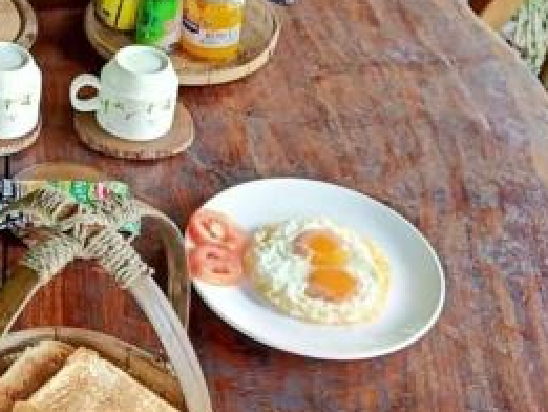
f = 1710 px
- camera range to the wooden serving tray near 202,68: 1.73 metres
